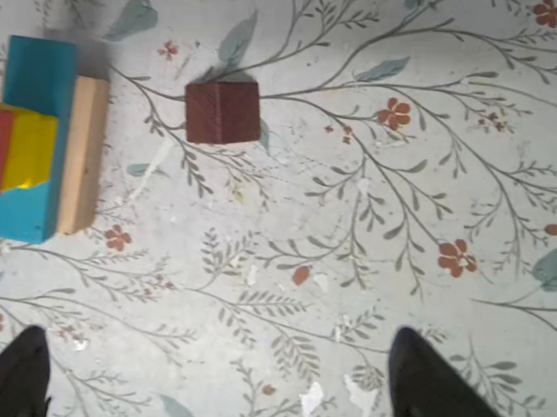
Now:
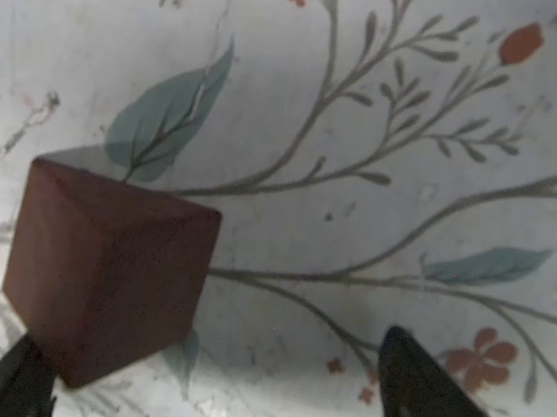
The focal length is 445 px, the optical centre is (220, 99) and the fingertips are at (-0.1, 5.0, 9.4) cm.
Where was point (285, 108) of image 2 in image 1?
[281, 25]
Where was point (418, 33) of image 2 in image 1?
out of view
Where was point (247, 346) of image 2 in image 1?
[289, 126]
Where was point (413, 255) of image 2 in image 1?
[348, 72]
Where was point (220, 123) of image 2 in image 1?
[258, 37]
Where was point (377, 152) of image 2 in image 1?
[321, 34]
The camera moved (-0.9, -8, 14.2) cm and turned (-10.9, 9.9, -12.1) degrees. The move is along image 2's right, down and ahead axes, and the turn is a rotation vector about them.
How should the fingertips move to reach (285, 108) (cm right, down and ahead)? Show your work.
In image 1: (281, 25)
Lens distortion: small, but non-square pixels can throw off triangulation
Estimated depth ≈ 9.1 cm
Right of the camera = (x - centre x) × depth / focal length = (285 - 220) × 9.1 / 445 = 1.3 cm
Down from the camera = (y - centre y) × depth / focal length = (108 - 99) × 9.1 / 445 = 0.2 cm
From the fingertips = (right, down, depth) - fingertips = (1.3, 0.2, 9.1) - (-0.1, 5.0, 9.4) = (1.4, -4.8, -0.3) cm
Would the fingertips close on that exact spot? no
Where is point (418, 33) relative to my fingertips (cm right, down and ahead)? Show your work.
In image 1: out of view, so can't triangulate
Estimated depth ≈ 9.0 cm
Right of the camera = (x - centre x) × depth / focal length = (418 - 220) × 9.0 / 445 = 4.0 cm
Down from the camera = (y - centre y) × depth / focal length = (33 - 99) × 9.0 / 445 = -1.3 cm
From the fingertips = (right, down, depth) - fingertips = (4.0, -1.3, 9.0) - (-0.1, 5.0, 9.4) = (4.1, -6.3, -0.4) cm
Would the fingertips close on that exact spot? no
